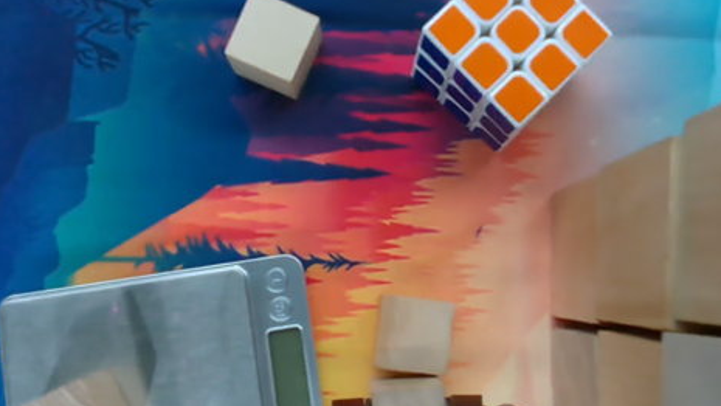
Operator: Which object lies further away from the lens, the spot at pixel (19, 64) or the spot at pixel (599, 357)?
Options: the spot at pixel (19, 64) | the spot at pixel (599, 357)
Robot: the spot at pixel (19, 64)
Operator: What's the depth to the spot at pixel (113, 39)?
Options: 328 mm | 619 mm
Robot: 328 mm
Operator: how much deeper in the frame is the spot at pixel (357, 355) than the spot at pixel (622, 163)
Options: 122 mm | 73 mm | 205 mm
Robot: 73 mm
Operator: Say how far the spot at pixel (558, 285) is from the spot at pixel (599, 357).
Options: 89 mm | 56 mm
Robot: 56 mm
